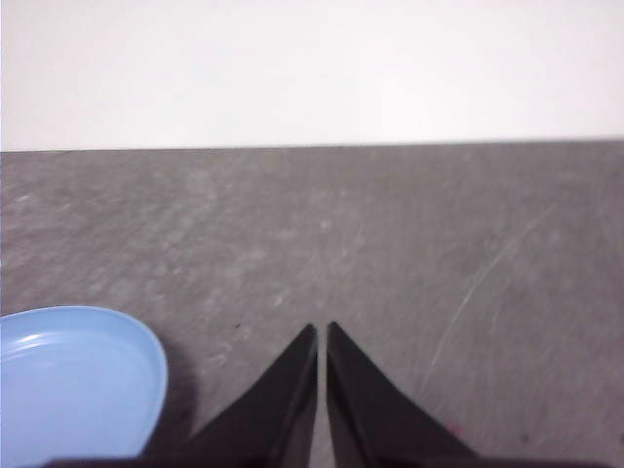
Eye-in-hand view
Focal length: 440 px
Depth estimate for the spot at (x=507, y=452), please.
Roughly 23.7 cm from the viewpoint.

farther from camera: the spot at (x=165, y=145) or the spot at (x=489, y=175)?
The spot at (x=165, y=145) lies farther out.

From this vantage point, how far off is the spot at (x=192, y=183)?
It's roughly 59.7 cm from the lens.

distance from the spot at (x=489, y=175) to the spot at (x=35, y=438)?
Around 52.5 cm, point to point.

